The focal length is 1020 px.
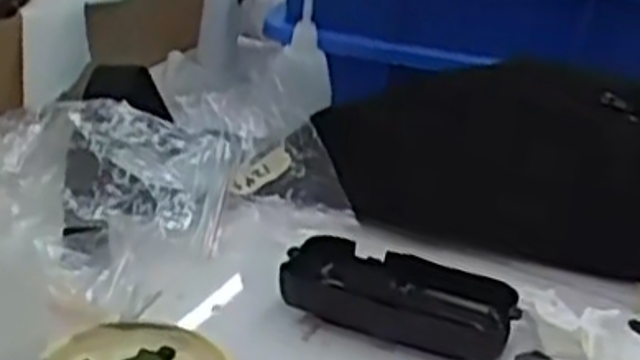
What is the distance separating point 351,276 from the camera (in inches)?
20.16

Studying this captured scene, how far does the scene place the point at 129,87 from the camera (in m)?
0.65

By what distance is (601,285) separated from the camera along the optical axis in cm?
56.8

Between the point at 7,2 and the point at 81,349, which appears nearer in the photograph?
the point at 81,349

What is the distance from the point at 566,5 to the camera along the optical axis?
2.194ft

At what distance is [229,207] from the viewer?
57.3 centimetres

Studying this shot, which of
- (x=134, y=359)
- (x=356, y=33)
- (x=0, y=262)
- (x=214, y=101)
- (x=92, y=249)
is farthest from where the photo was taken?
(x=356, y=33)

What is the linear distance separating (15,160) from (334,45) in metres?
0.24

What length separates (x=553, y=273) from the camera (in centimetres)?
57.8

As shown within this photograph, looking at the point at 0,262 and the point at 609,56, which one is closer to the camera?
the point at 0,262

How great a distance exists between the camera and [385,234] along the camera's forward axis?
0.59 m

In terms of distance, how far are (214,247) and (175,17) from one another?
12.73 inches

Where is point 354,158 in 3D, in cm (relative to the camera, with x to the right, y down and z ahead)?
(2.0, -1.2, 58.7)

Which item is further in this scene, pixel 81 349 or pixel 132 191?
pixel 132 191

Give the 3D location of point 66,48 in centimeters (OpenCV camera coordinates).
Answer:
(-16.4, -8.5, 65.6)

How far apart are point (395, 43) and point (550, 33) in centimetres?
10.6

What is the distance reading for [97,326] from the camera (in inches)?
17.73

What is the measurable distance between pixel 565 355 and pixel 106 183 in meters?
0.26

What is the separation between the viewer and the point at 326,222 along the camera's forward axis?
1.873ft

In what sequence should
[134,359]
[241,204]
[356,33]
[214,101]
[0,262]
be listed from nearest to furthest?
[0,262]
[134,359]
[241,204]
[214,101]
[356,33]

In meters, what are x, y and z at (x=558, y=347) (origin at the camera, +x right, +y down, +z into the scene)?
(0.111, 0.078, 0.477)

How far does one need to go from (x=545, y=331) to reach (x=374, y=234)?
135 mm

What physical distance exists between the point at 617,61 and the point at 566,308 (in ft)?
0.78
